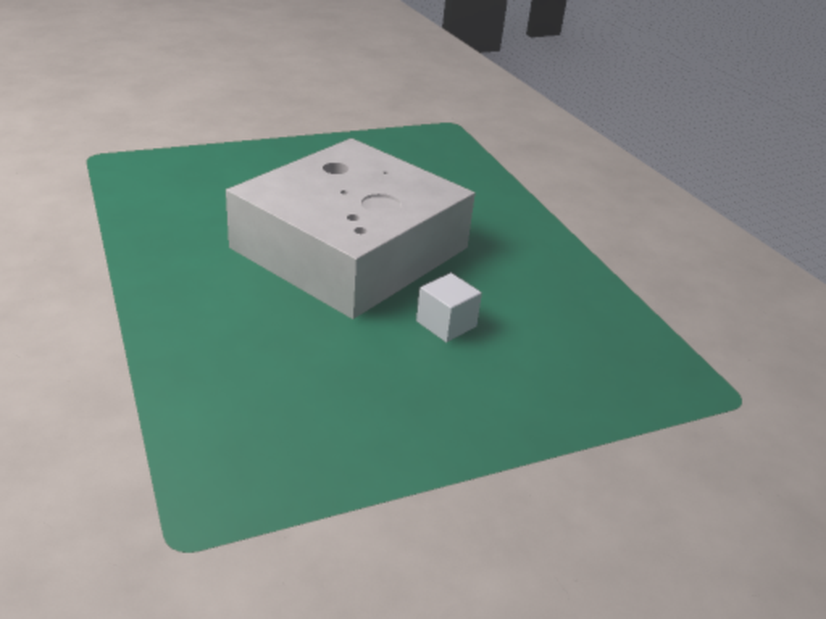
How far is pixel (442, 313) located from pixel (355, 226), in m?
~0.095 m
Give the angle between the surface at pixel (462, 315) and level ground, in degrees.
~90°
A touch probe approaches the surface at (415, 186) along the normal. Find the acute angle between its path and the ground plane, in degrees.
~90°
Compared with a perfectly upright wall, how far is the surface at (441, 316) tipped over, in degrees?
~1°
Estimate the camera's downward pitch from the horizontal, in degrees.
~36°
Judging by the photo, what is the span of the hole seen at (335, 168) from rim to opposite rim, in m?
~0.022 m
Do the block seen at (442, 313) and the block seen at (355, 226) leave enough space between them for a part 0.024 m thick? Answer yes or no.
yes
